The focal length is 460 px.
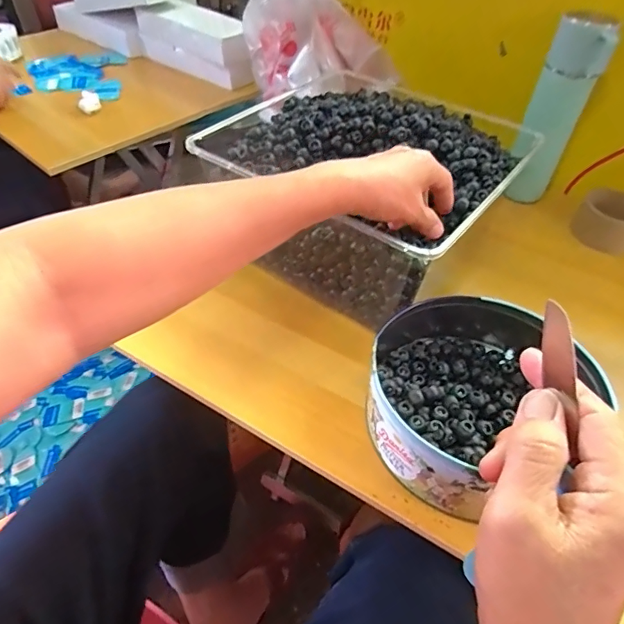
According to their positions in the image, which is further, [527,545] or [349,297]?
[349,297]

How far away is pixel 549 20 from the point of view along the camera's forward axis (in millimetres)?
615

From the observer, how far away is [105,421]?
19.19 inches

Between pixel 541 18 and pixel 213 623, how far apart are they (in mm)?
948

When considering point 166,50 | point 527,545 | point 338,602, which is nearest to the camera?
point 527,545

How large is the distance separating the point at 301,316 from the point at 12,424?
2.172 ft

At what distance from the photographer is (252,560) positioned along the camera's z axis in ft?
2.46

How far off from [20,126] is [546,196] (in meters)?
0.91

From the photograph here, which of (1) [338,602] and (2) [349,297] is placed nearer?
(1) [338,602]

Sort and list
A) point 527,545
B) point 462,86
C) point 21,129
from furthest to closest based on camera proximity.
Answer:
point 21,129
point 462,86
point 527,545

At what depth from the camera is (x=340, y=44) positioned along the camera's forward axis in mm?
694

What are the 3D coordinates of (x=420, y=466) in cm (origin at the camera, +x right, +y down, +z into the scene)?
(8.4, 12.0, 35.9)

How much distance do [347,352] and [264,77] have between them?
59.1 centimetres

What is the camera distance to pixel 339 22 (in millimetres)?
671

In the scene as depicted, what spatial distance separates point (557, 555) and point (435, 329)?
0.34m

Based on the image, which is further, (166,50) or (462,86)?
(166,50)

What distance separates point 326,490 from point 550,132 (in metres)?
0.73

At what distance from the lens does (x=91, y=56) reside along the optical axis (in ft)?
3.25

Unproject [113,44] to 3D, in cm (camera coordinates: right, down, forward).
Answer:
(-44.2, -59.7, 103.1)

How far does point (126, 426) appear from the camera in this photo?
1.574 feet

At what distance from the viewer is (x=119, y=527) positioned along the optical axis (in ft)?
1.46

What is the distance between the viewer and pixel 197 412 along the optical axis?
48.4 cm

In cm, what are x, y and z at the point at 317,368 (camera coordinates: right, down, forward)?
(0.6, 5.7, 47.1)
